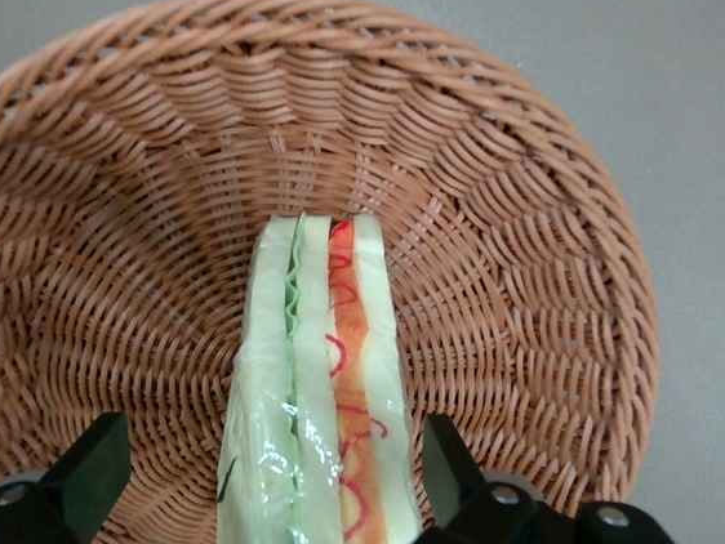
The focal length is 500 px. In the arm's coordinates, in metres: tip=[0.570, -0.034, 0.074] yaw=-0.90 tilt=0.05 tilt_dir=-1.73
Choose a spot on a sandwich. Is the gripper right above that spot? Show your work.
Sandwich: pixel (320, 397)
Where the gripper would land: (279, 422)
Offset right in the image ≈ 0.013 m
Offset up in the image ≈ 0.013 m
Image right, in the arm's axes = (cos(yaw), sin(yaw)) = (cos(-0.90), sin(-0.90)) = (0.622, -0.783)
Image up, in the arm's axes = (-sin(yaw), cos(yaw)) = (0.783, 0.622)
Move = offset right × image right + offset up × image up = 0.013 × (0.622, -0.783) + 0.013 × (0.783, 0.622) = (0.018, -0.002) m
Goal = tip + move = (0.570, -0.034) + (0.018, -0.002) = (0.588, -0.036) m
Length of the move = √(0.018² + (-0.002)²) = 0.018 m
Lined up (within 0.02 m)? 0.018 < 0.02, so yes
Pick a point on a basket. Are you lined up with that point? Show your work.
Basket: pixel (94, 270)
Where the gripper would land: (279, 422)
Offset right in the image ≈ -0.080 m
Offset up in the image ≈ 0.039 m
Image right, in the arm's axes = (cos(yaw), sin(yaw)) = (cos(-0.90), sin(-0.90)) = (0.622, -0.783)
Image up, in the arm's axes = (-sin(yaw), cos(yaw)) = (0.783, 0.622)
Move = offset right × image right + offset up × image up = -0.080 × (0.622, -0.783) + 0.039 × (0.783, 0.622) = (-0.019, 0.087) m
Goal = tip + move = (0.570, -0.034) + (-0.019, 0.087) = (0.551, 0.053) m
Length of the move = √((-0.019)² + 0.087²) = 0.089 m
Lined up (within 0.02 m)? 0.089 ≥ 0.02, so no
